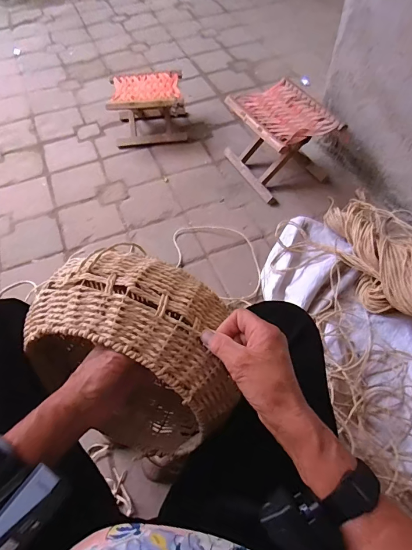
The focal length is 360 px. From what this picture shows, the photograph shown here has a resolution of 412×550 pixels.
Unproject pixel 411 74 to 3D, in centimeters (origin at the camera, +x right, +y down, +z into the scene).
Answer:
(56.2, -54.8, 97.9)

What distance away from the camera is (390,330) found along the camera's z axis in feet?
3.264

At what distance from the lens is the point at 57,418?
0.338 meters

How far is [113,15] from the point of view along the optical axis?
227.5 cm

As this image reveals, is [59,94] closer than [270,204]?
No

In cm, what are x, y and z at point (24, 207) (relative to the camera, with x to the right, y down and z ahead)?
(-64.2, -23.8, 126.7)

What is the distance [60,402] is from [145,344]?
96mm

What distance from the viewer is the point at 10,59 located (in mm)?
1947

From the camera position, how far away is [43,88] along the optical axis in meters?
1.764

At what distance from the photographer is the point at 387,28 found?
1003 mm

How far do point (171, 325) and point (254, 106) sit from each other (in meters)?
1.057

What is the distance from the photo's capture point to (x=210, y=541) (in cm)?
29.0

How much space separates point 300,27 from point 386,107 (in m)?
1.371

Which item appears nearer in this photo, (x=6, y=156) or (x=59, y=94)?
(x=6, y=156)

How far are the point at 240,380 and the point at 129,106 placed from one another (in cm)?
127.9

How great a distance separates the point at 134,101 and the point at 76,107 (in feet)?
1.656

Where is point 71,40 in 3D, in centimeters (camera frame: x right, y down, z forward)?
(-77.3, -135.0, 206.0)

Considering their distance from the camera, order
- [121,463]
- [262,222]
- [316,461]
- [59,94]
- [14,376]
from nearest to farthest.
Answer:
1. [316,461]
2. [14,376]
3. [121,463]
4. [262,222]
5. [59,94]

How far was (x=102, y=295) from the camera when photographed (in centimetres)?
38.3

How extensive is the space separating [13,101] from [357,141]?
5.099ft

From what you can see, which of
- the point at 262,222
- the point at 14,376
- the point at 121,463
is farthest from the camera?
the point at 262,222

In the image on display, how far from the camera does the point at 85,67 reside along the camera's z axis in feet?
6.189
